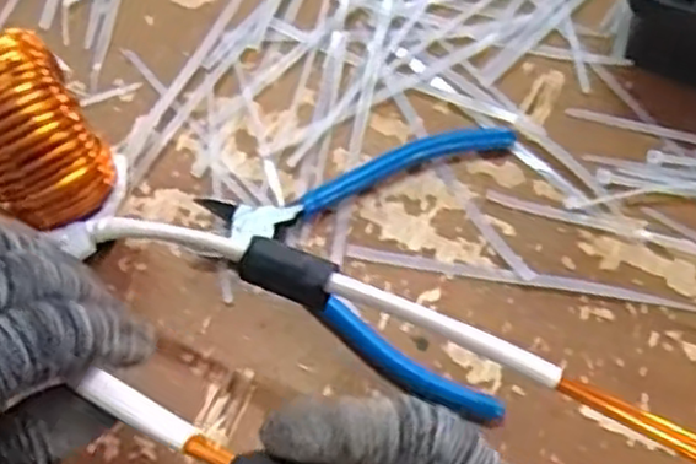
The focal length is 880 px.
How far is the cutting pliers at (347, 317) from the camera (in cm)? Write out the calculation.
Edge pixels: (195, 199), (501, 418)
Real span parallel to the image plane ≈ 16.5 cm
Span in pixels = √((501 − 195)² + (418 − 199)²) = 376 px
Distance from the camera = focal length × real span / span in pixels = 880 × 16.5 / 376 = 38.6 cm
